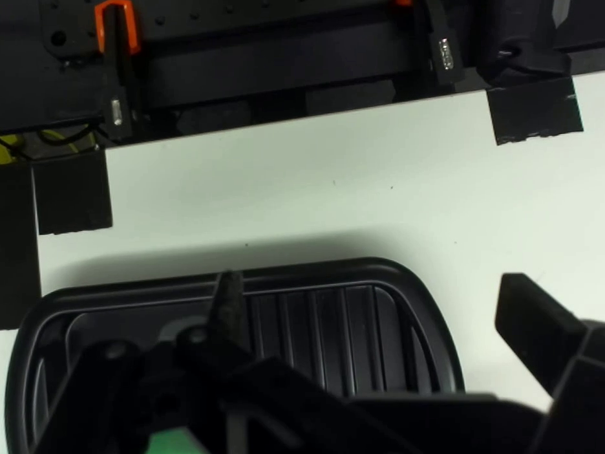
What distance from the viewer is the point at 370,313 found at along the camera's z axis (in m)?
0.29

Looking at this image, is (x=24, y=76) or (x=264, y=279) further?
(x=24, y=76)

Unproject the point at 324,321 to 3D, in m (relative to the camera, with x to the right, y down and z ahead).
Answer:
(0.013, 0.057, 0.289)

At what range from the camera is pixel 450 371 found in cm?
25.5

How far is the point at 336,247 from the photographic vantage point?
29.2 cm

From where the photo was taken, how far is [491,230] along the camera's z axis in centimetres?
29.0

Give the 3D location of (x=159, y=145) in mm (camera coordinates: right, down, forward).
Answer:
(-91, -52, 299)

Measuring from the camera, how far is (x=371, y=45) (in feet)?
1.11

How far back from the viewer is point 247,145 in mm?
297

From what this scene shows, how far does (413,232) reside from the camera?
0.29 meters

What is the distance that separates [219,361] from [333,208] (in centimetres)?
19.8

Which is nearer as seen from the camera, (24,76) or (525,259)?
(525,259)

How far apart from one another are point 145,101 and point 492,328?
0.28 metres

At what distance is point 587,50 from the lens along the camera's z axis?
334mm

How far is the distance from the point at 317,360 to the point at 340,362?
0.01 metres

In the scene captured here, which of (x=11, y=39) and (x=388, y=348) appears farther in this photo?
(x=11, y=39)

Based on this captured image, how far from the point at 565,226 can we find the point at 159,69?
289 mm

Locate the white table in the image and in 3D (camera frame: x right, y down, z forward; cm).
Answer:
[274,187], at (-1.8, -2.5, 29.5)
